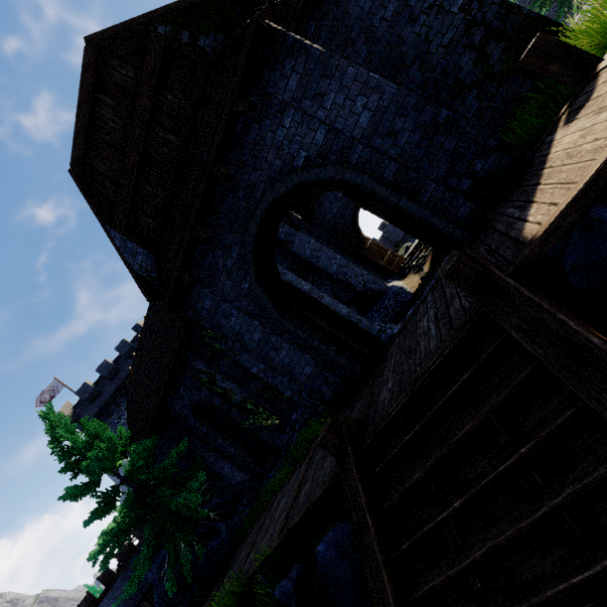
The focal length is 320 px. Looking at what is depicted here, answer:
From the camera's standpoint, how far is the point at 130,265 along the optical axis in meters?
8.39

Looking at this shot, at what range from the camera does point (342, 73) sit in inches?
215

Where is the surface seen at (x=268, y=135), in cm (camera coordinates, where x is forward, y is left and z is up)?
(622, 69, 330)

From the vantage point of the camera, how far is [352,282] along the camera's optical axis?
15.1m

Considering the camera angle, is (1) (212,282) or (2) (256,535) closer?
(1) (212,282)

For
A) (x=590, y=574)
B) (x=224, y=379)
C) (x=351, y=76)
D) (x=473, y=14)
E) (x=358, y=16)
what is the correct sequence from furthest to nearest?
(x=224, y=379)
(x=358, y=16)
(x=473, y=14)
(x=351, y=76)
(x=590, y=574)

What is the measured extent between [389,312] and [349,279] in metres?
2.42

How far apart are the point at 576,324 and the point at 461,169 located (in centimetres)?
379

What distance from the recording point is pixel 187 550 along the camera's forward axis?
10709 mm

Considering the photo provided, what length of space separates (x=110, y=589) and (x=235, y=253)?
117 feet

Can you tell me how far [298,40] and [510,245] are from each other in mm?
4977

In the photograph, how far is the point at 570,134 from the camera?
4.03m

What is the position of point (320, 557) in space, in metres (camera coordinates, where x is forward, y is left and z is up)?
(4.11, -0.21, -3.27)

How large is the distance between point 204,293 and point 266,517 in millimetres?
6581

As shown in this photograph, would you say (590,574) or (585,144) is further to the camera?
(585,144)

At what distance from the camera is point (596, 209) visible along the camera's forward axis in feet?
10.9

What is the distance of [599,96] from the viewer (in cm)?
385

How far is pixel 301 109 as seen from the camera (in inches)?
231

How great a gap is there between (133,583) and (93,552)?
63.9 inches

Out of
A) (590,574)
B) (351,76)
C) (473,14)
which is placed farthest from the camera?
(473,14)

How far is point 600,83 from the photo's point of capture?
4123mm

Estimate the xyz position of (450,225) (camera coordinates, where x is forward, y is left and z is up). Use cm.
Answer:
(546, -252, 135)

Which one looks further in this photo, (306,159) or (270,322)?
(270,322)
